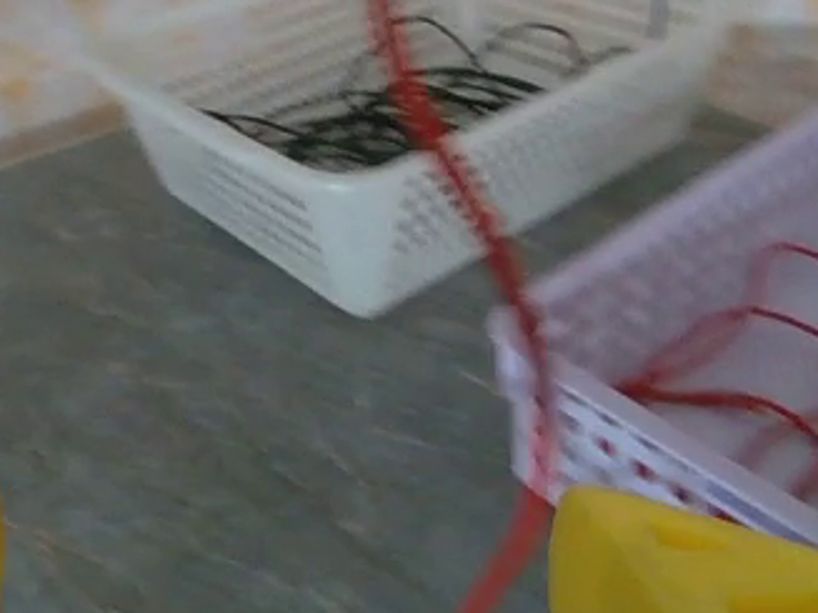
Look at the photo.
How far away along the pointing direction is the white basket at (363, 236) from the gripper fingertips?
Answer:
12.5 inches.
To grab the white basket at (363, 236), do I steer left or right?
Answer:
Right.
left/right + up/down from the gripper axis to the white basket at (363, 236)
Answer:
Right: 1.5 inches, down: 5.9 inches.
